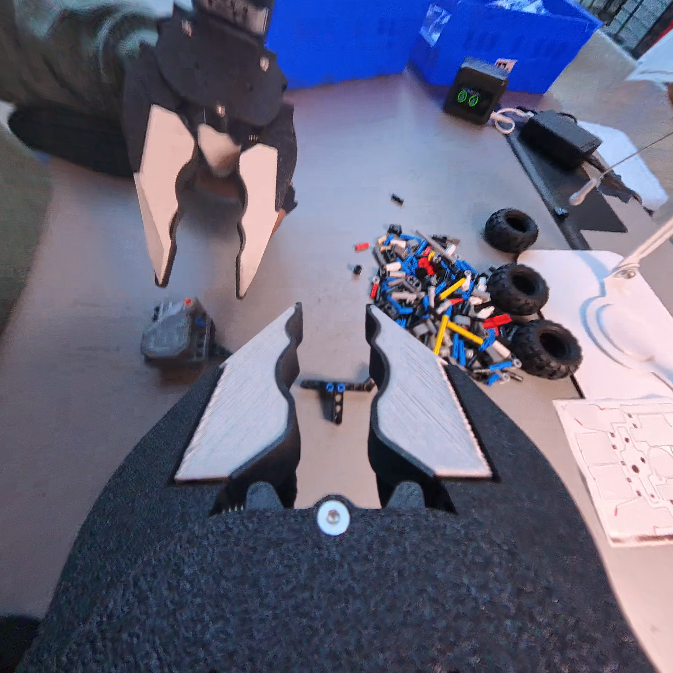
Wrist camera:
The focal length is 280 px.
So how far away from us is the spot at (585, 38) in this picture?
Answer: 478 mm.
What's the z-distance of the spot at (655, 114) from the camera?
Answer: 2536 mm.
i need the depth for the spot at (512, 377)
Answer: 251 mm.
